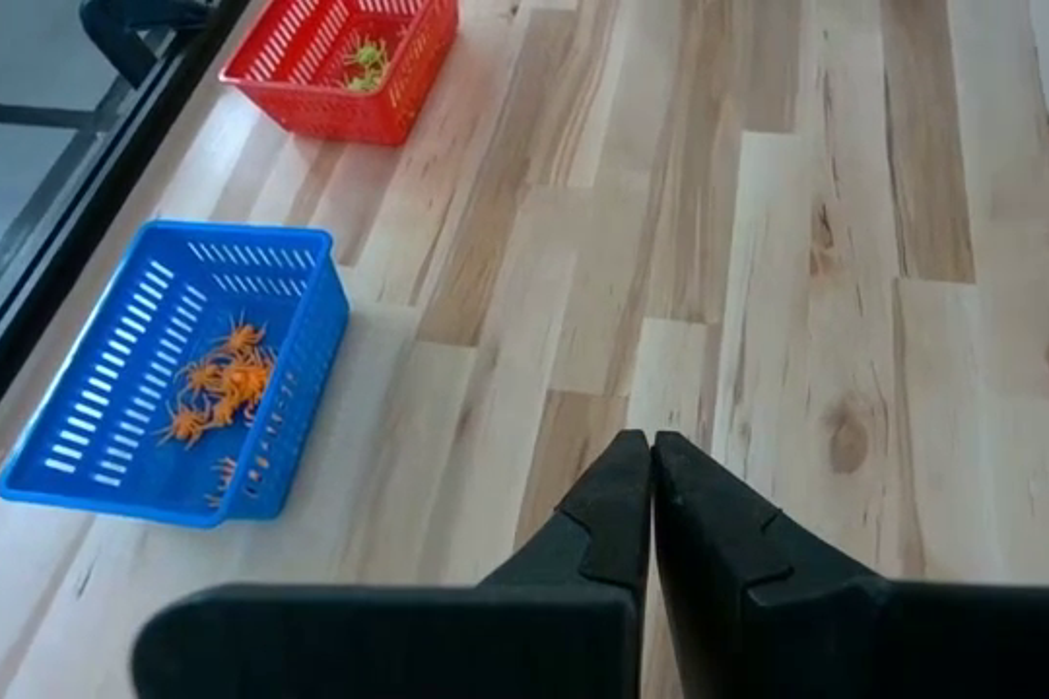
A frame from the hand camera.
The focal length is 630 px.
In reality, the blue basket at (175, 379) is 11.8 centimeters wide.
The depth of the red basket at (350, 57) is 46.5 centimeters.
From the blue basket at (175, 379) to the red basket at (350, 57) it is 26.7 centimeters.
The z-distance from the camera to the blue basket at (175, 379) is 35.2 centimeters.
